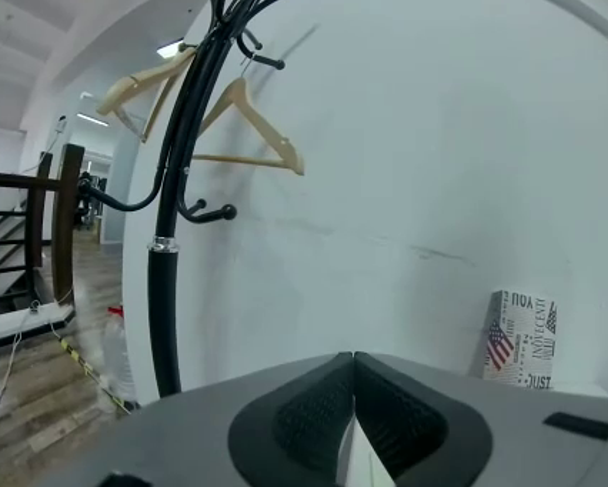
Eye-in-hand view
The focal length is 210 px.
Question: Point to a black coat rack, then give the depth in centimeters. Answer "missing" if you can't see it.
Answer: (183, 164), 31.9 cm

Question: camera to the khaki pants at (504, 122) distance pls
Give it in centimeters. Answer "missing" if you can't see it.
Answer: missing

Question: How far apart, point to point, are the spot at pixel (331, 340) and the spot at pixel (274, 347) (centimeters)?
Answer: About 15.3 cm

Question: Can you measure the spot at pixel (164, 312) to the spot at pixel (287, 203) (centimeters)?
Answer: About 33.3 cm

